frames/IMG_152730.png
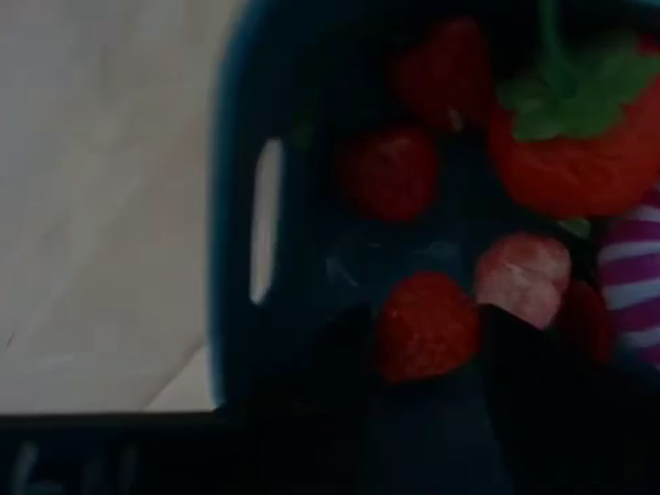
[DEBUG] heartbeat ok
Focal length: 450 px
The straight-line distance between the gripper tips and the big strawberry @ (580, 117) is 5.8 cm.
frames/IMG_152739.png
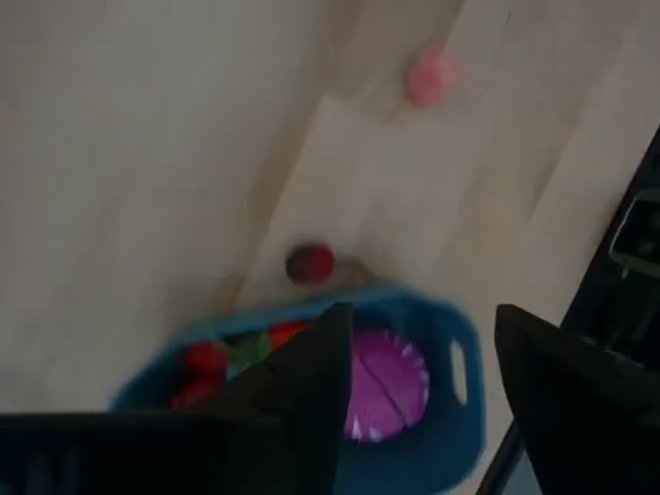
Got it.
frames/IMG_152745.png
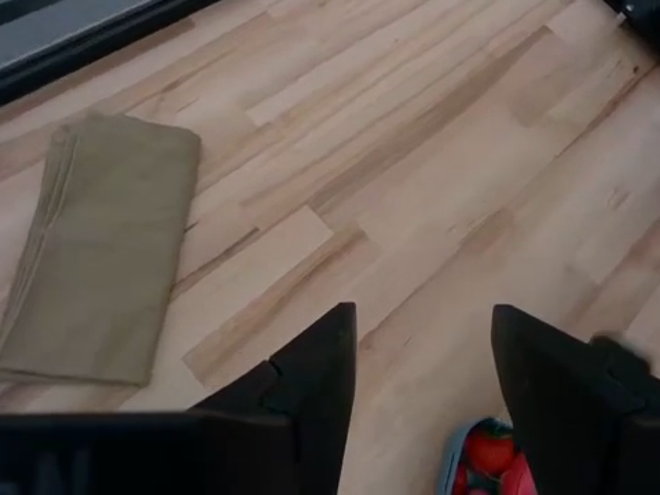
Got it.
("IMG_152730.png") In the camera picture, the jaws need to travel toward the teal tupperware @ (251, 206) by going up.
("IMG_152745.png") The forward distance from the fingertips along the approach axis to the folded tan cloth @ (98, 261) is 25.4 cm.
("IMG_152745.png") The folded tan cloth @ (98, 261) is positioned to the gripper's left.
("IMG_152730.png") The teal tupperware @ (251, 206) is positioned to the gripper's left.
